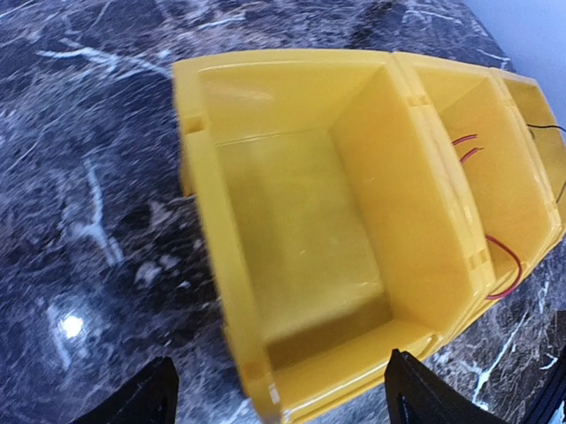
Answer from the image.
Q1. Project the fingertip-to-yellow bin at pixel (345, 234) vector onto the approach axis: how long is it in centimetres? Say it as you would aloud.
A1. eleven centimetres

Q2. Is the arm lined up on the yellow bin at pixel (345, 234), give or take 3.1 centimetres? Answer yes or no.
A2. no

